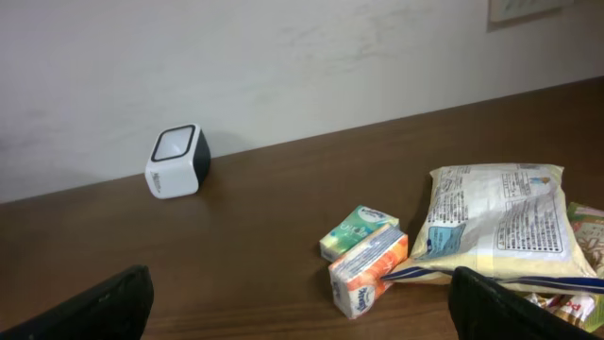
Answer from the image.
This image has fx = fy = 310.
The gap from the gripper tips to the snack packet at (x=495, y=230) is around 19.6 centimeters.
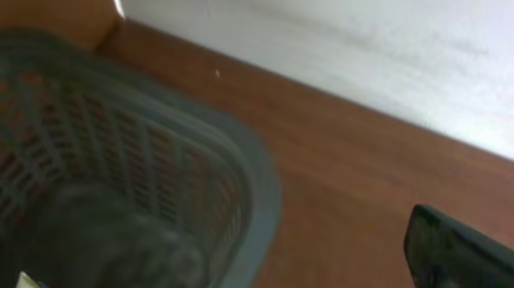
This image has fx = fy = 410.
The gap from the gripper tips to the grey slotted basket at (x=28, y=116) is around 37.1 centimeters.
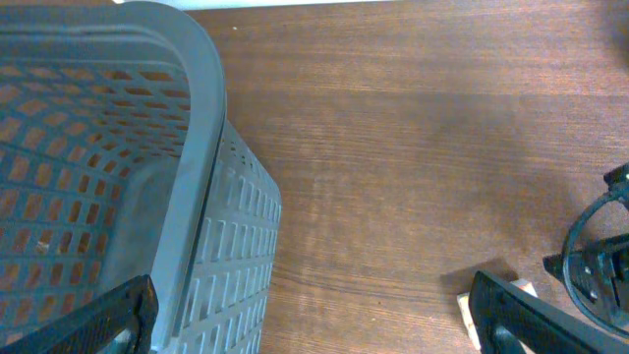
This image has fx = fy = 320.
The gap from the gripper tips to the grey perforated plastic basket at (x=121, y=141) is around 38.2 centimeters.
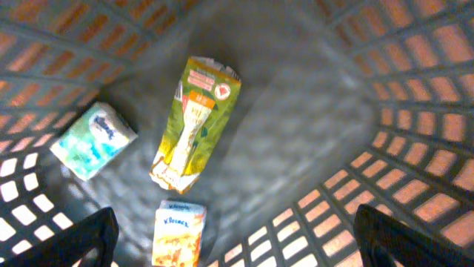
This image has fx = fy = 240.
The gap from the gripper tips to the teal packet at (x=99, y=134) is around 20.9 centimeters.
